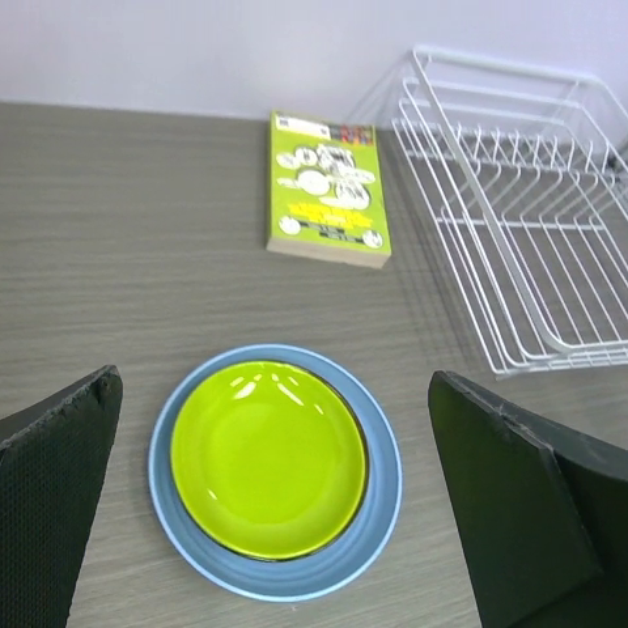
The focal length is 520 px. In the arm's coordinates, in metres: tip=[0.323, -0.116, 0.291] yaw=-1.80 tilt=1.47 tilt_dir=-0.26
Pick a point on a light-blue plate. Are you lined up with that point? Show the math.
Light-blue plate: pixel (264, 585)
Spot straight below the gripper: (189, 539)
Gap right in the image ≈ 0.053 m
Gap up in the image ≈ -0.027 m
Image right, in the arm's axes = (cos(yaw), sin(yaw)) = (cos(-1.80), sin(-1.80)) = (-0.227, -0.974)
Image up, in the arm's axes = (-sin(yaw), cos(yaw)) = (0.974, -0.227)
Move = gap right × image right + gap up × image up = 0.053 × (-0.227, -0.974) + (-0.027) × (0.974, -0.227) = (-0.038, -0.045) m
Goal = tip + move = (0.323, -0.116) + (-0.038, -0.045) = (0.285, -0.161) m
Distance to move = √((-0.038)² + (-0.045)²) = 0.059 m
Lined up (within 0.02 m)? 0.059 ≥ 0.02, so no
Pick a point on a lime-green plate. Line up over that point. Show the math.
Lime-green plate: pixel (268, 458)
Spot straight below the gripper: (189, 539)
Gap right in the image ≈ 0.055 m
Gap up in the image ≈ 0.062 m
Image right, in the arm's axes = (cos(yaw), sin(yaw)) = (cos(-1.80), sin(-1.80)) = (-0.227, -0.974)
Image up, in the arm's axes = (-sin(yaw), cos(yaw)) = (0.974, -0.227)
Move = gap right × image right + gap up × image up = 0.055 × (-0.227, -0.974) + 0.062 × (0.974, -0.227) = (0.048, -0.068) m
Goal = tip + move = (0.323, -0.116) + (0.048, -0.068) = (0.371, -0.184) m
Distance to move = √(0.048² + (-0.068)²) = 0.083 m
Already lined up (within 0.02 m)? 0.083 ≥ 0.02, so no
